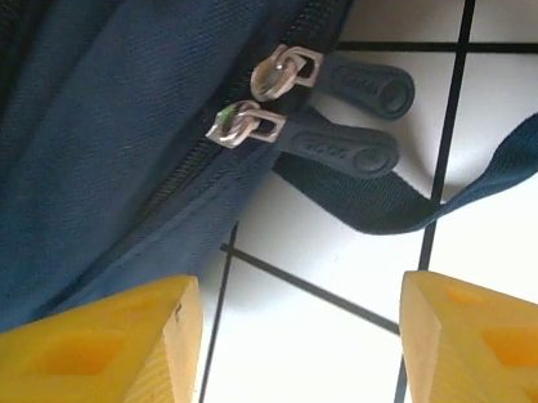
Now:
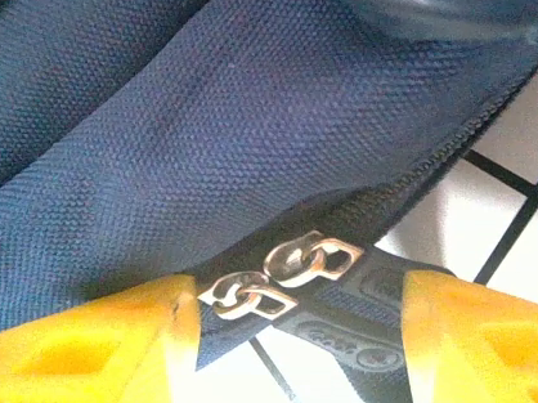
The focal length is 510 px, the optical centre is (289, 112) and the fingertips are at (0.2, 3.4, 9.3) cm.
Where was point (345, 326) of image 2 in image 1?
[333, 132]
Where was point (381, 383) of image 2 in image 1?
[379, 195]
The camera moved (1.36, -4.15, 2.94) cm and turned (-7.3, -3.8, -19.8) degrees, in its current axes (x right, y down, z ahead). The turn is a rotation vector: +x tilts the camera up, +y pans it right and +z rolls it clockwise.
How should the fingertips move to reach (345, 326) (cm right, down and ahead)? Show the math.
In image 1: (333, 132)
Lens distortion: small
Without the rotation = (333, 132) rotated by (7.3, 3.8, 19.8) degrees = (368, 88)
Shift in y = 88 - 326 = -238 px
Pixels from centre = 88 - 112 = -24 px
Depth = (focal length * move down - pixels from centre * move ahead) / shift = (510 * (-4.15) - (-24) * 2.94) / (-238) = (-2116.5 - (-70.56)) / (-238) = -2045.94 / (-238) = 8.6 cm
Right of the camera = (x - centre x) * depth / focal length = (345 - 289) * 8.6 / 510 = 0.9 cm
Down from the camera = (y - centre y) * depth / focal length = (326 - 112) * 8.6 / 510 = 3.6 cm
From the fingertips = (right, down, depth) - fingertips = (0.9, 3.6, 8.6) - (0.2, 3.4, 9.3) = (0.7, 0.2, -0.7) cm
Is that point where the fingertips would close? yes
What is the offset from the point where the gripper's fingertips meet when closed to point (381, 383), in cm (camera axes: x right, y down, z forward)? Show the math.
In image 1: (379, 195)
Lens distortion: small
Without the rotation = (379, 195) rotated by (7.3, 3.8, 19.8) degrees = (390, 162)
Shift in y = 162 - 383 = -221 px
Pixels from centre = 162 - 112 = 50 px
Depth = (focal length * move down - pixels from centre * move ahead) / shift = (510 * (-4.15) - 50 * 2.94) / (-221) = (-2116.5 - 147) / (-221) = -2263.5 / (-221) = 10.2 cm
Right of the camera = (x - centre x) * depth / focal length = (381 - 289) * 10.2 / 510 = 1.8 cm
Down from the camera = (y - centre y) * depth / focal length = (383 - 112) * 10.2 / 510 = 5.4 cm
From the fingertips = (right, down, depth) - fingertips = (1.8, 5.4, 10.2) - (0.2, 3.4, 9.3) = (1.6, 2.0, 0.9) cm
Is that point where the fingertips would close? no
